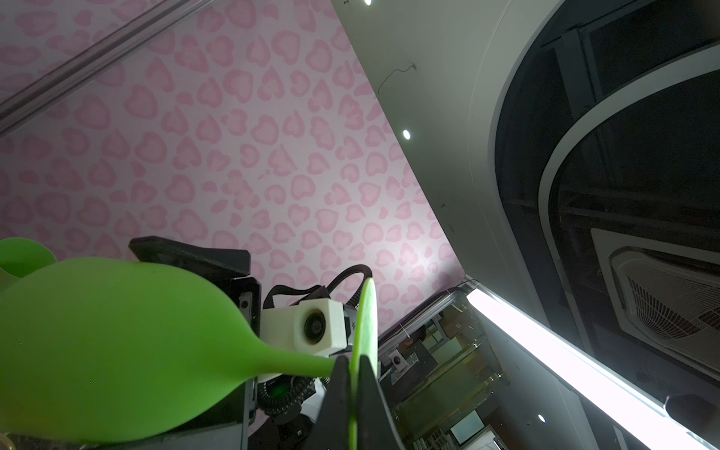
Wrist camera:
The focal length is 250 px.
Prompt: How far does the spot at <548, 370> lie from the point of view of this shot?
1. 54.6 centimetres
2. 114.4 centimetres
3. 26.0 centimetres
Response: 1. 54.6 centimetres

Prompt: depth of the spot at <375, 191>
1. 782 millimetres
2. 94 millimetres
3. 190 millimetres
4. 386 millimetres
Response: 1. 782 millimetres

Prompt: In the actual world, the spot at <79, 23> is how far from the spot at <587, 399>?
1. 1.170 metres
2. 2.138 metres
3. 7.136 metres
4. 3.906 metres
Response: 1. 1.170 metres

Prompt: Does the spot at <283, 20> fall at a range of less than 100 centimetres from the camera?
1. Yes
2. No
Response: 1. Yes

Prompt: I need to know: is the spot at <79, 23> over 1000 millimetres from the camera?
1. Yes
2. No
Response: 2. No

